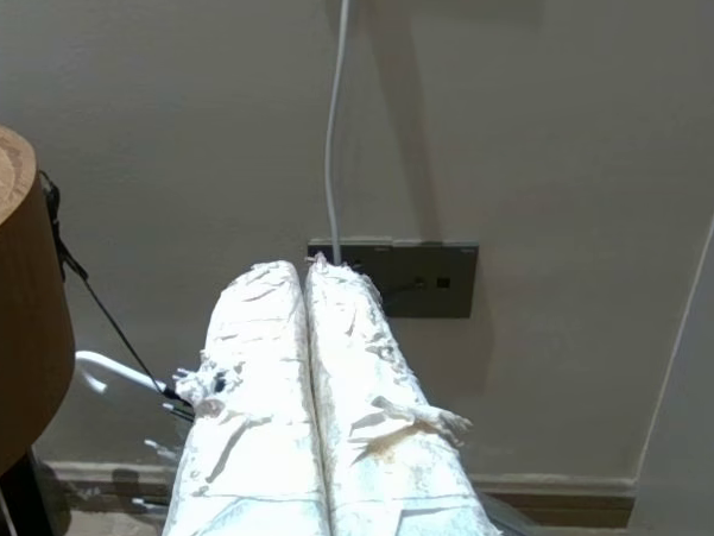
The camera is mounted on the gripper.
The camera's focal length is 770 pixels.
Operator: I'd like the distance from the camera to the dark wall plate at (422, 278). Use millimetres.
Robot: Around 840mm.
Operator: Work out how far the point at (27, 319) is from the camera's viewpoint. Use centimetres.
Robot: I'd estimate 46.6cm.
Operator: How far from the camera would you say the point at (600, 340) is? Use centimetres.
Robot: Roughly 89.3cm.
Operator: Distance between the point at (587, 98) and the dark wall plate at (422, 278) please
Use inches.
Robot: approx 9.2in
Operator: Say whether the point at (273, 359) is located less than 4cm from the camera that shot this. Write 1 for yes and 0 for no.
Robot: 0
